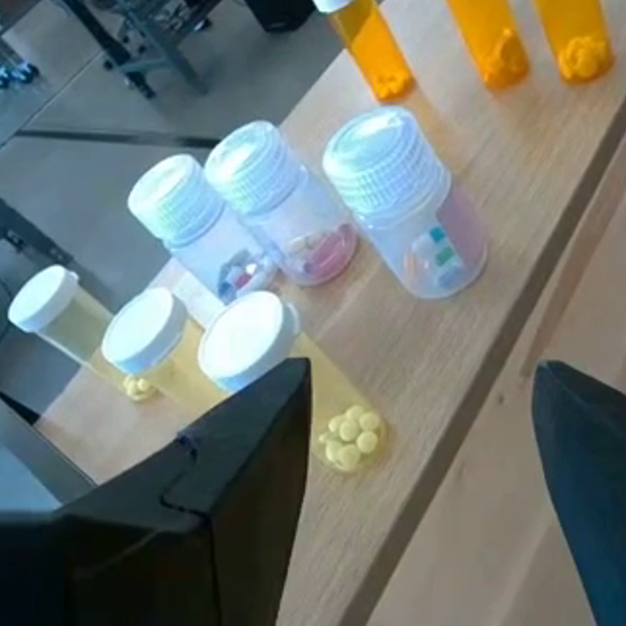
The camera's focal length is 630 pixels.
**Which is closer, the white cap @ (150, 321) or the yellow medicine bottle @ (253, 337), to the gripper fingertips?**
The yellow medicine bottle.

